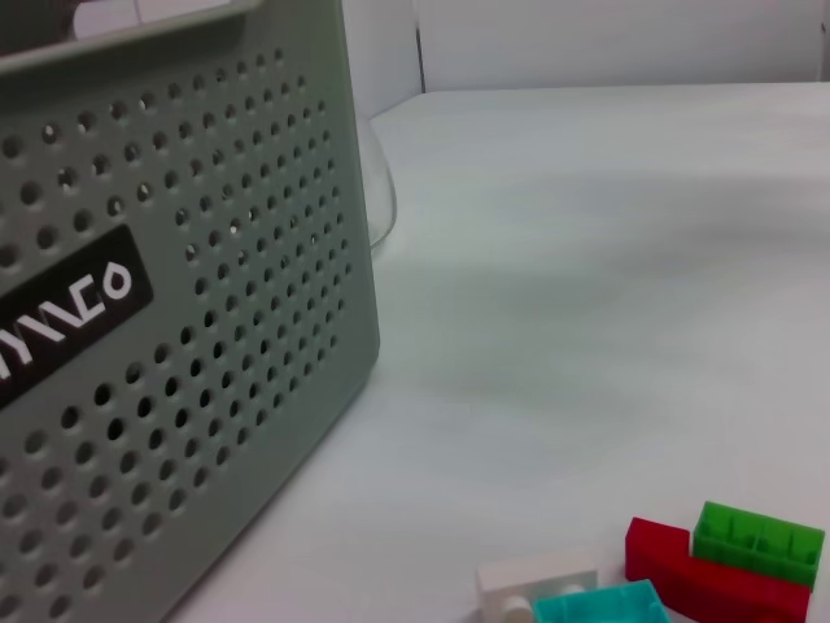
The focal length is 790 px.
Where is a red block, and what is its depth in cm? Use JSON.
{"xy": [707, 591], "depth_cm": 20.9}
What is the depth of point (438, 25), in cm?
85.4
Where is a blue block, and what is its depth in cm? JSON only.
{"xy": [629, 602], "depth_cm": 20.5}
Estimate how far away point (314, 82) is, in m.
0.267
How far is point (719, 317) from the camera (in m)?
0.356
